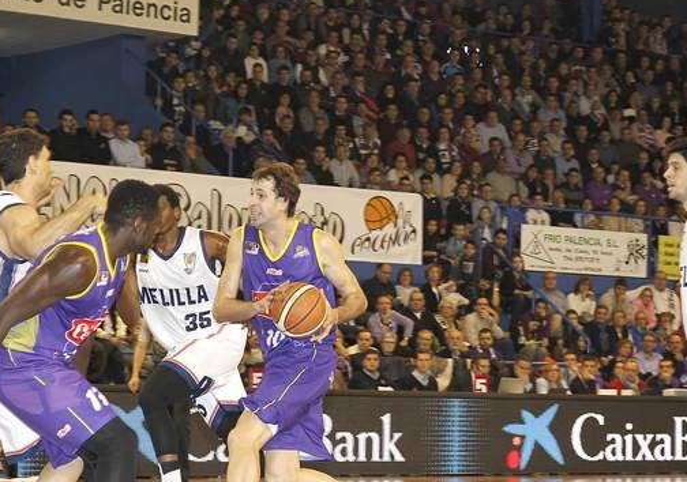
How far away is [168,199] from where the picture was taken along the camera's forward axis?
34.9 feet

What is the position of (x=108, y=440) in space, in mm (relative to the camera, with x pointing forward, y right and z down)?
(7322, -1045, 887)

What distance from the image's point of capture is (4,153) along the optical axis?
802 cm

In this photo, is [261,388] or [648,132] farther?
[648,132]

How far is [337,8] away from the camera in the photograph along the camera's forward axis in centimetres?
3016

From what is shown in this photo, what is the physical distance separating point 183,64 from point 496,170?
18.3 ft

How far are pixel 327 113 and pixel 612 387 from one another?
6810 millimetres

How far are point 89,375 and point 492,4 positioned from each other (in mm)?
20805

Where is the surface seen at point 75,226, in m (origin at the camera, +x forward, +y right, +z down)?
(7.67, -1.24, -0.07)

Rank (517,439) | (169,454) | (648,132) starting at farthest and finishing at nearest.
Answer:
(648,132) > (517,439) > (169,454)

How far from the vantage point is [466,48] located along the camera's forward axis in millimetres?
31176

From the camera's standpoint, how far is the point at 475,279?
82.6ft

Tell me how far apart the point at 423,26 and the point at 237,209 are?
369 inches

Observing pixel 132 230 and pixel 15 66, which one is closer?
pixel 132 230

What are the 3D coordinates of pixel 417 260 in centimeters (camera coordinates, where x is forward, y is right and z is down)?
(2468, 111, 29)

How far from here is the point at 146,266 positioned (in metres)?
11.6

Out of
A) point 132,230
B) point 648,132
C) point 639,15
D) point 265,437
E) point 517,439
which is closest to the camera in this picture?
point 132,230

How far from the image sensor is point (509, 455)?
2126 cm

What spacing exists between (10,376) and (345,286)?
225 centimetres

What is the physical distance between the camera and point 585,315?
25687 millimetres

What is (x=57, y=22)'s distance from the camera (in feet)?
82.8

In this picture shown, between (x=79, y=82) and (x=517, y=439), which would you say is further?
(x=79, y=82)

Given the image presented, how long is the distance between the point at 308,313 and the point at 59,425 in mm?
1797
